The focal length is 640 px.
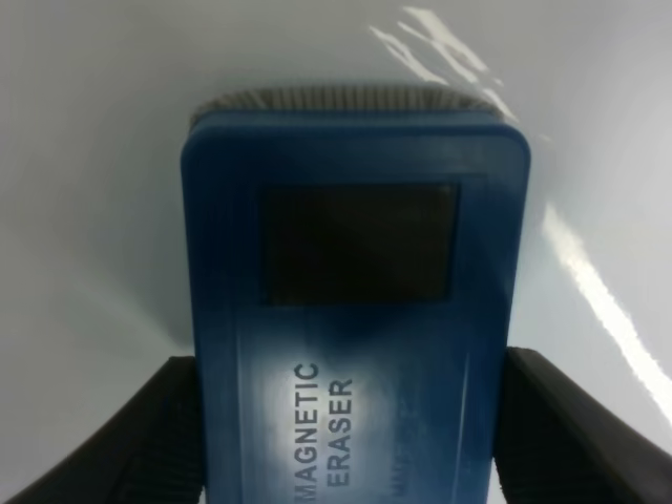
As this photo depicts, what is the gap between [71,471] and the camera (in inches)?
3.29

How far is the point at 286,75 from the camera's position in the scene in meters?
0.11

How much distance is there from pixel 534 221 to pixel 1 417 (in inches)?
4.44

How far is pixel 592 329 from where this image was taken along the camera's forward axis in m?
0.13

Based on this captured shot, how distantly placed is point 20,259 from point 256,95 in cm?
5.3

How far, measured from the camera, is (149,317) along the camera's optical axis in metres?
0.12

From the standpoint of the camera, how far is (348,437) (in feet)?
0.37

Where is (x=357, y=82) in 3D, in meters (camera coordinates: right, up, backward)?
(0.003, 0.030, -0.111)

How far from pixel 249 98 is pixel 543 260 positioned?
6.4 centimetres

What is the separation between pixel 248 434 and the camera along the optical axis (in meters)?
0.11

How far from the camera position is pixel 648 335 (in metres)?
0.14

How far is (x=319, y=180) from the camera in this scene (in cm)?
9.7

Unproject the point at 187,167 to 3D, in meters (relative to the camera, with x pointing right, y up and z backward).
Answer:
(-0.022, 0.013, -0.096)

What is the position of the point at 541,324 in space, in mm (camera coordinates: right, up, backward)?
(42, -15, -132)

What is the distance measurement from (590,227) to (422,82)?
0.144 feet

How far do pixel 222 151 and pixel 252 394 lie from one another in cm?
4.2

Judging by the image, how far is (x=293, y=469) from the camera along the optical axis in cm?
11.4
